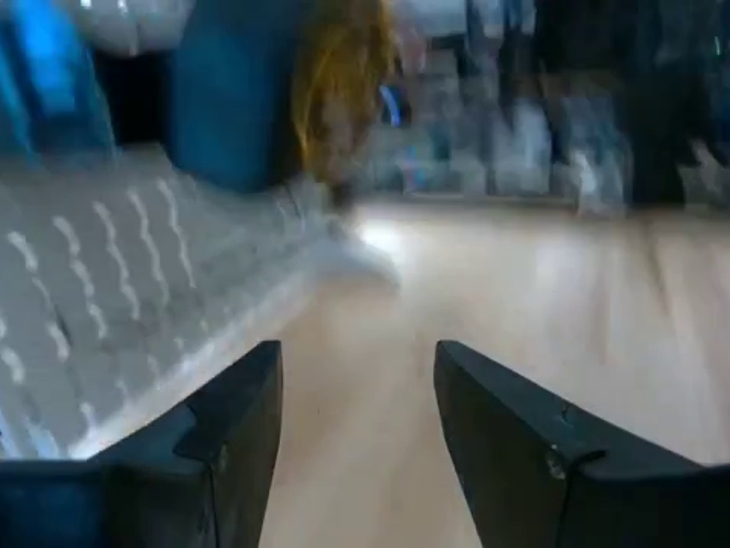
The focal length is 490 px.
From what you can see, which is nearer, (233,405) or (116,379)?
(233,405)

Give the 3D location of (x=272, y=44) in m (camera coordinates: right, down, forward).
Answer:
(-0.027, -0.067, 0.143)

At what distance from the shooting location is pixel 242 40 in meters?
0.144

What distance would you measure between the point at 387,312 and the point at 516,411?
359mm

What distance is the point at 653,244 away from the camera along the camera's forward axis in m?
0.558

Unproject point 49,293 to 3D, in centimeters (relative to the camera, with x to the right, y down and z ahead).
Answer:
(-17.0, 1.0, 24.9)

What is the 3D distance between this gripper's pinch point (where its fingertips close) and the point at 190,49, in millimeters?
115

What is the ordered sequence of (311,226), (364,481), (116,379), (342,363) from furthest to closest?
(311,226) → (342,363) → (116,379) → (364,481)

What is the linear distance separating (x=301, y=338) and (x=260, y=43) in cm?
28.2

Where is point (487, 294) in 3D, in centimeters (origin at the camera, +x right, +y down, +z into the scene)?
(10.9, 1.9, 45.8)

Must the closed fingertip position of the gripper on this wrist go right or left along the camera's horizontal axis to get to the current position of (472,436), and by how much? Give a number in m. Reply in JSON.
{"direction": "right", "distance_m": 0.018}

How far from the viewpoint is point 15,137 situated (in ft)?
0.584

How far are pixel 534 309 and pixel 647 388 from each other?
0.396ft

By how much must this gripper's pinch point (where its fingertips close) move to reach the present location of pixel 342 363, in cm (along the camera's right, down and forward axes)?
(-1.7, 4.5, 25.0)

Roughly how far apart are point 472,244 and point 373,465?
373 mm

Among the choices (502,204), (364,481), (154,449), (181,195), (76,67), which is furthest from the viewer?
(502,204)

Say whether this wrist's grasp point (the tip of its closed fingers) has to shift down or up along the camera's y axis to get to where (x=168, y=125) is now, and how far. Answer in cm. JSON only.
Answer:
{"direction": "up", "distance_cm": 7.2}

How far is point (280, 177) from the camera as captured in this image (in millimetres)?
164

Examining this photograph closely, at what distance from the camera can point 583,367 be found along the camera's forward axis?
1.131 feet

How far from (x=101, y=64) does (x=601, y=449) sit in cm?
17.2

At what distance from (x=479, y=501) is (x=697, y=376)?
0.310 metres

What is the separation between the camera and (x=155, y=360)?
1.042 feet

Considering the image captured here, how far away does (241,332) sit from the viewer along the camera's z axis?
0.400 metres

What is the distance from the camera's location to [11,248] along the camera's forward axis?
9.06 inches

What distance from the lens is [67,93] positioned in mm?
159

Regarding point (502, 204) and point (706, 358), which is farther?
point (502, 204)

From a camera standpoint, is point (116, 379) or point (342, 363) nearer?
point (116, 379)
